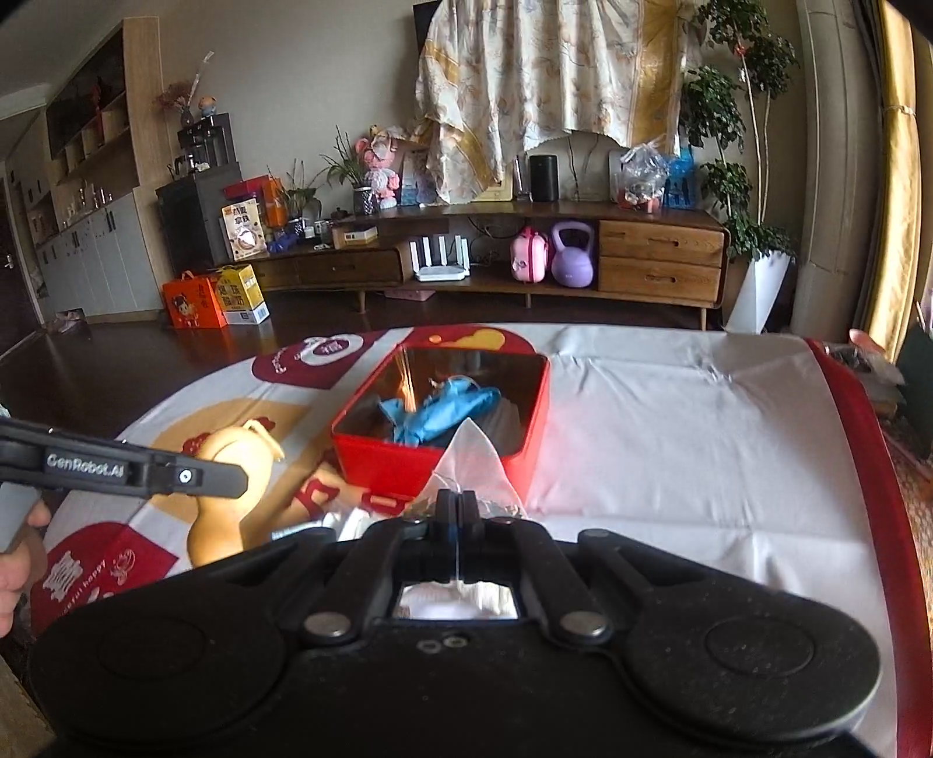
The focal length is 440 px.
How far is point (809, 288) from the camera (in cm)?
127.4
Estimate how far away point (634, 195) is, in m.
1.458
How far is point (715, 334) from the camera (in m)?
0.582
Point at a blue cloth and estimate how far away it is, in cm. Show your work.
Location: (461, 398)
Edges: (393, 425), (498, 390)
Size in the image = √((498 − 393)² + (425 − 390)²) = 111 px
True size ≈ 11.5 cm
Depth = focal length × true size ÷ size in the image = 440 × 11.5 ÷ 111 = 45.6 cm
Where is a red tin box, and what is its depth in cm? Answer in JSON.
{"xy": [383, 467], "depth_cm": 37.5}
